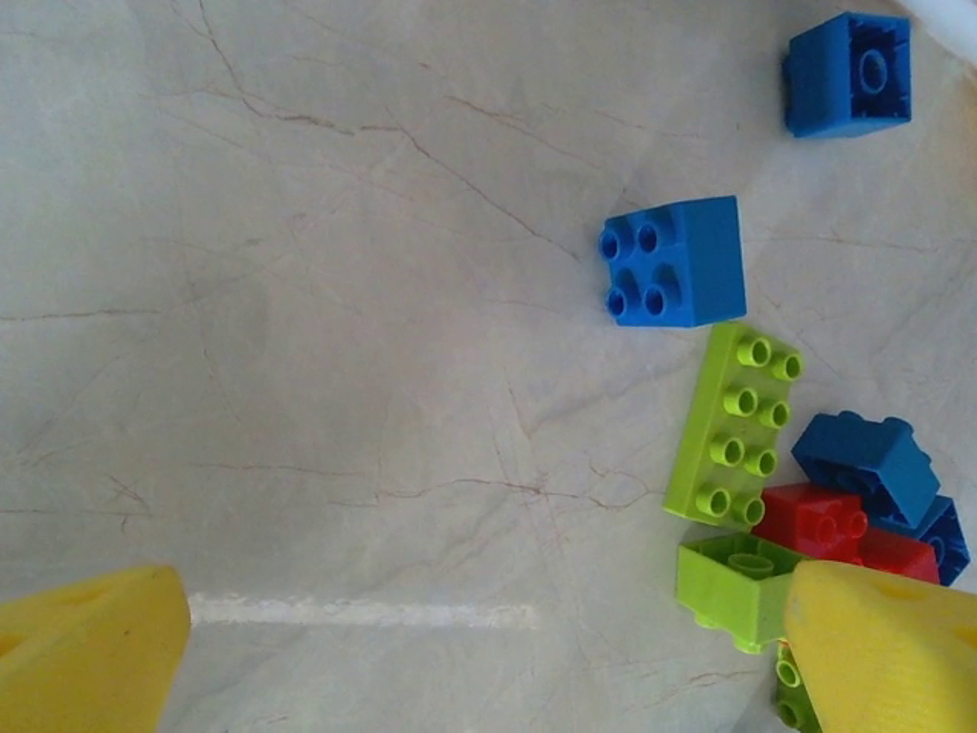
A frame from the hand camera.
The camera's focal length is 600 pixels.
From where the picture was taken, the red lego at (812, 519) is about 19 centimetres away.
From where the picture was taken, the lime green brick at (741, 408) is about 19 centimetres away.
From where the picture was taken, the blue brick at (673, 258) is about 15 centimetres away.
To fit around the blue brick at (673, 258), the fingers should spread 4 centimetres.
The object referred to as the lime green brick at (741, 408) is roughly 6 centimetres long.
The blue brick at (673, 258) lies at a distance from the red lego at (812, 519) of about 10 centimetres.
